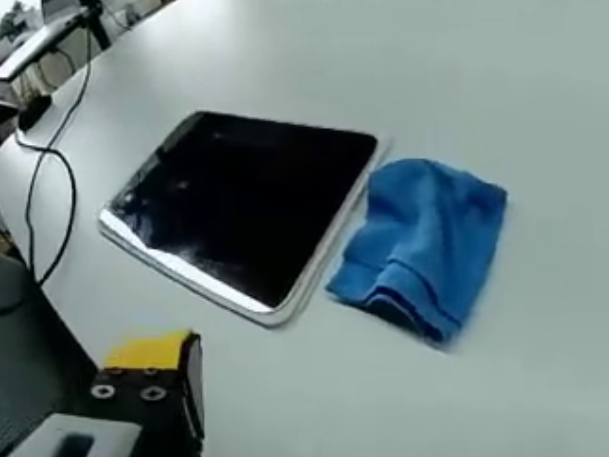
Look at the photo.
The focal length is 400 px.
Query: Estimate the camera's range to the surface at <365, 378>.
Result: 18.8 cm
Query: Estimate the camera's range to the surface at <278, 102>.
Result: 37.0 cm
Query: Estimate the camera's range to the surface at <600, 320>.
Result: 15.7 cm
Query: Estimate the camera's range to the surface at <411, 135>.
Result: 28.3 cm
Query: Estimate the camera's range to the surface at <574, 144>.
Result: 22.6 cm
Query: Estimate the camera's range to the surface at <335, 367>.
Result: 19.6 cm
